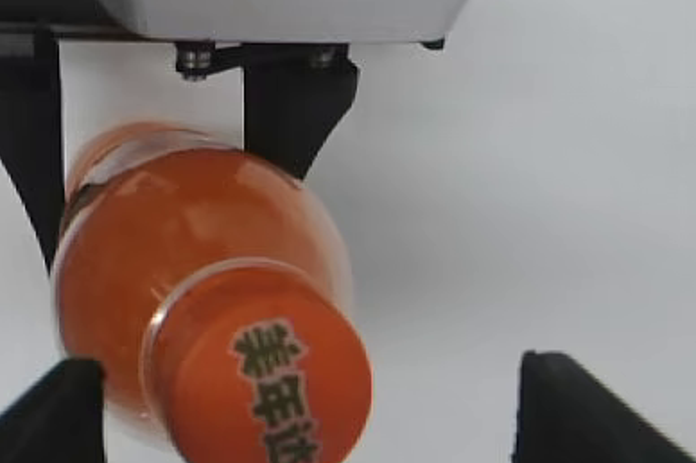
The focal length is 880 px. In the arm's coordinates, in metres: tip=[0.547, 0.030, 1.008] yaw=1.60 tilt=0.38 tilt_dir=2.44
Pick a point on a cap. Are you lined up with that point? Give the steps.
Cap: at (273, 402)
Where the gripper would land: (318, 426)
Error right in the picture ≈ -0.007 m
Error up in the picture ≈ 0.005 m
Picture right, in the arm's axes = (cos(yaw), sin(yaw)) = (cos(1.60), sin(1.60)) = (-0.029, 1.000)
Picture up, in the arm's axes = (-sin(yaw), cos(yaw)) = (-1.000, -0.029)
Move = error right · picture right + error up · picture up = -0.007 · (-0.029, 1.000) + 0.005 · (-1.000, -0.029) = (-0.005, -0.007) m
Target = tip + move = (0.547, 0.030) + (-0.005, -0.007) = (0.542, 0.023) m
Length of the move = √((-0.005)² + (-0.007)²) = 0.009 m
Lined up (within 0.02 m)? 0.009 < 0.02, so yes
